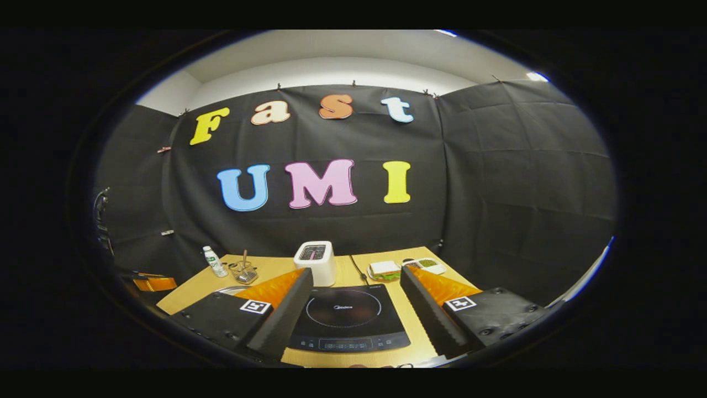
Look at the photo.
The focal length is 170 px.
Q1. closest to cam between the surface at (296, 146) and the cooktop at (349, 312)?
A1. The cooktop at (349, 312)

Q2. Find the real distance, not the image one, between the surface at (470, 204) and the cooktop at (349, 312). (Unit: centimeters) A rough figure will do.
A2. 95 cm

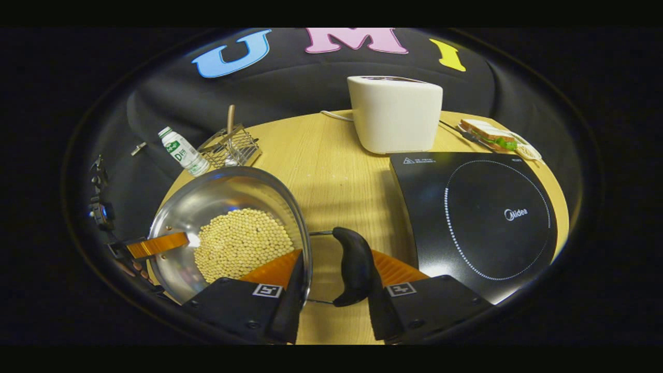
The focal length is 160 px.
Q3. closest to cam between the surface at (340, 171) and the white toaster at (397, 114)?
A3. The white toaster at (397, 114)

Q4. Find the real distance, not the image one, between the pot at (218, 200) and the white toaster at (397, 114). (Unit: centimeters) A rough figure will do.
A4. 31 cm

